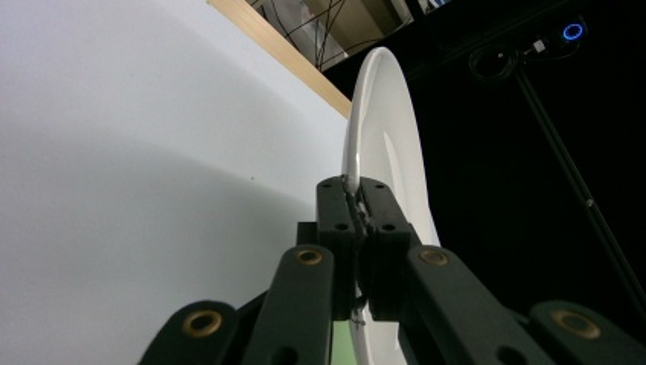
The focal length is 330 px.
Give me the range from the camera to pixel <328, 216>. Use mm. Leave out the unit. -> 90
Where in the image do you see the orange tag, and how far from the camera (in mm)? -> Orange tag not visible
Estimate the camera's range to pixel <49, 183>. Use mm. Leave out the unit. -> 143
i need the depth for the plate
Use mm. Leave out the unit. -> 235
